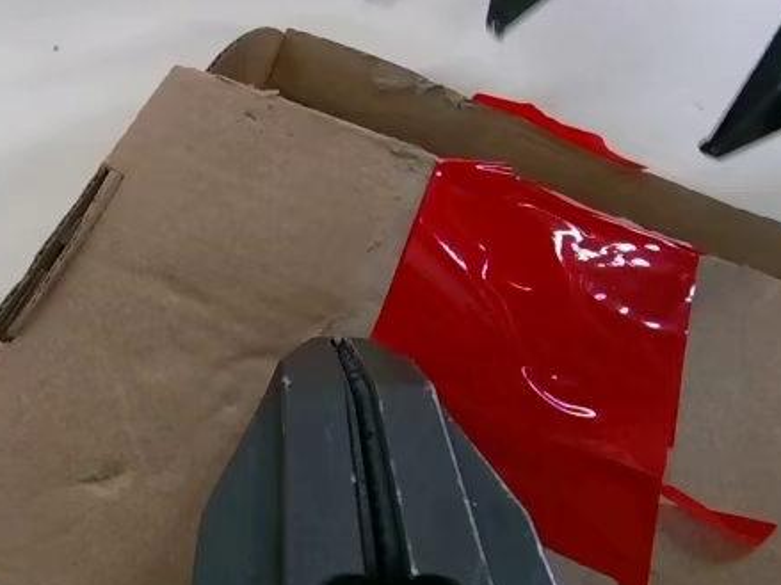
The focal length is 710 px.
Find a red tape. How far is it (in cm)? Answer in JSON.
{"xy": [539, 308], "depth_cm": 10.9}
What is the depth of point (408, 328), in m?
0.107
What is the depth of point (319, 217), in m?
0.116
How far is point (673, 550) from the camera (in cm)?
9.5
